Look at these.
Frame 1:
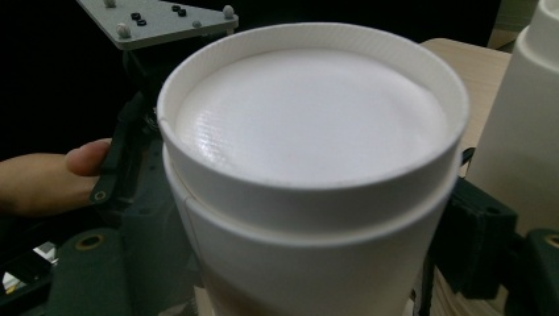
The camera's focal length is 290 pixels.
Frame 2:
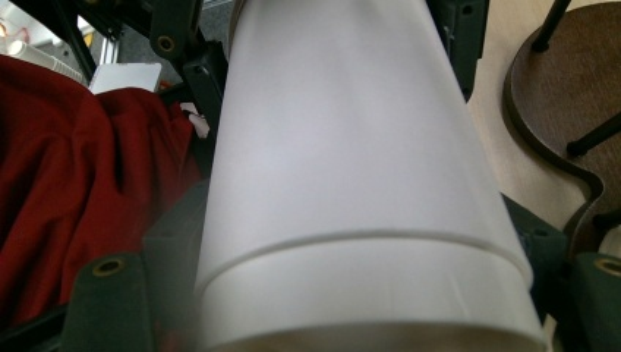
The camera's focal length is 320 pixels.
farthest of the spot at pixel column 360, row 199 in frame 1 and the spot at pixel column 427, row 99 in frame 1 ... spot at pixel column 427, row 99 in frame 1
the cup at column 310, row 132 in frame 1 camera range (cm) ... 7
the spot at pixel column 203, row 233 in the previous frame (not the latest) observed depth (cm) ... 6
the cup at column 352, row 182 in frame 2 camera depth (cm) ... 6
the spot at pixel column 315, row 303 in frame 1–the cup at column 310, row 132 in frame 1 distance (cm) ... 4
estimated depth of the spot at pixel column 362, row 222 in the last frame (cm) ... 6
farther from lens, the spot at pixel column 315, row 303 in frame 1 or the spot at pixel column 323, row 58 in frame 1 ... spot at pixel column 323, row 58 in frame 1
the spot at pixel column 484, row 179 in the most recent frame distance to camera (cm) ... 7
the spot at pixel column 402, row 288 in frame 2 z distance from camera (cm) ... 5
